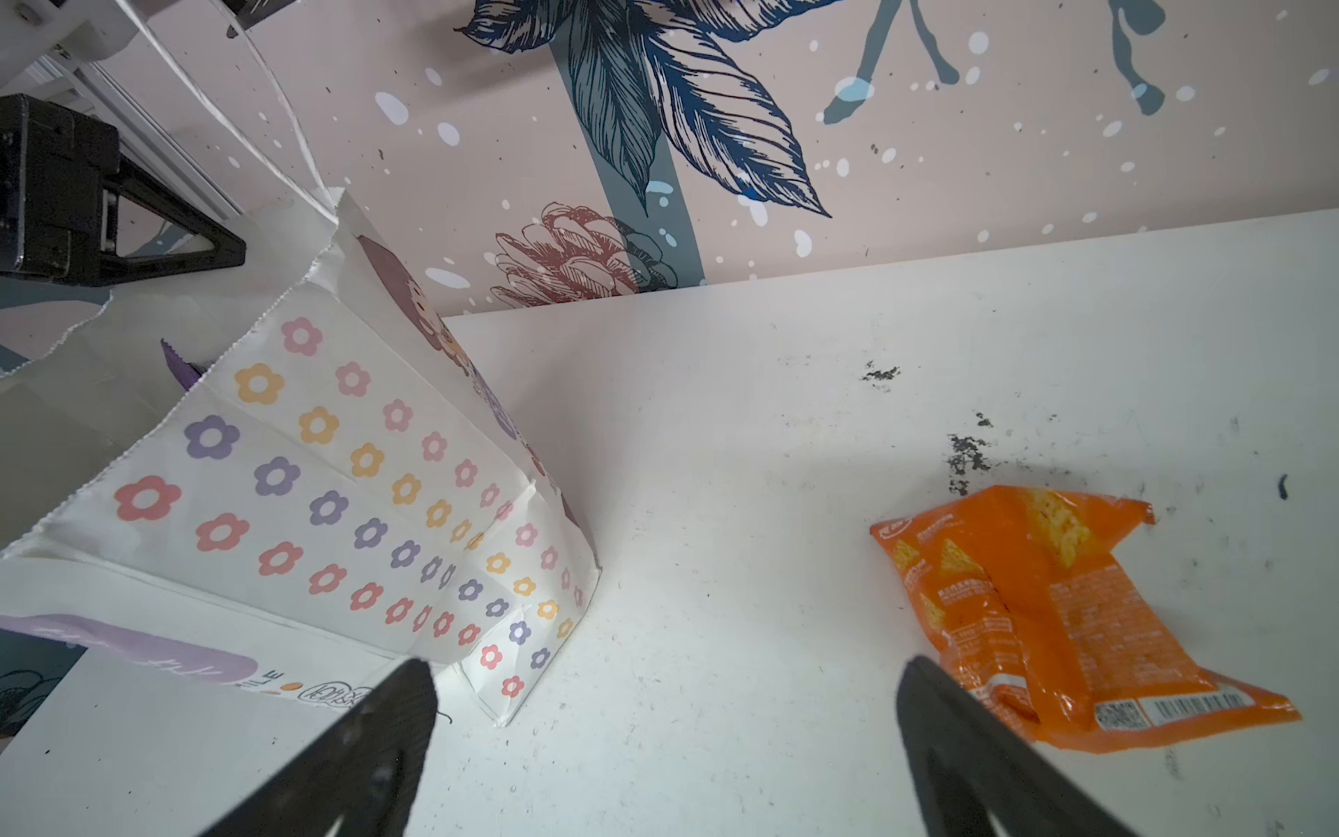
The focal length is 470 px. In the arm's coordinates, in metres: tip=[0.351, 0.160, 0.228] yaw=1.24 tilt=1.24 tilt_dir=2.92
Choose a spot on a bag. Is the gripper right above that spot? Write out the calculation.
Bag: at (314, 521)
Going straight down, the gripper lands at: (793, 804)
Offset right in the image ≈ -0.150 m
Offset up in the image ≈ 0.071 m
Image right, in the arm's axes = (cos(yaw), sin(yaw)) = (cos(1.24), sin(1.24)) = (0.325, 0.946)
Image up, in the arm's axes = (-sin(yaw), cos(yaw)) = (-0.946, 0.325)
Move = offset right × image right + offset up × image up = -0.150 × (0.325, 0.946) + 0.071 × (-0.946, 0.325) = (-0.116, -0.119) m
New position = tip + move = (0.351, 0.160) + (-0.116, -0.119) = (0.235, 0.041) m
Length of the move = √((-0.116)² + (-0.119)²) = 0.166 m
Lined up (within 0.02 m)? 0.166 ≥ 0.02, so no
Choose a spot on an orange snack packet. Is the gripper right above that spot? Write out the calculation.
Orange snack packet: at (1043, 629)
Going straight down, the gripper lands at: (793, 804)
Offset right in the image ≈ 0.127 m
Offset up in the image ≈ 0.048 m
Image right, in the arm's axes = (cos(yaw), sin(yaw)) = (cos(1.24), sin(1.24)) = (0.325, 0.946)
Image up, in the arm's axes = (-sin(yaw), cos(yaw)) = (-0.946, 0.325)
Move = offset right × image right + offset up × image up = 0.127 × (0.325, 0.946) + 0.048 × (-0.946, 0.325) = (-0.004, 0.136) m
New position = tip + move = (0.351, 0.160) + (-0.004, 0.136) = (0.347, 0.296) m
Length of the move = √((-0.004)² + 0.136²) = 0.136 m
Lined up (within 0.02 m)? 0.136 ≥ 0.02, so no
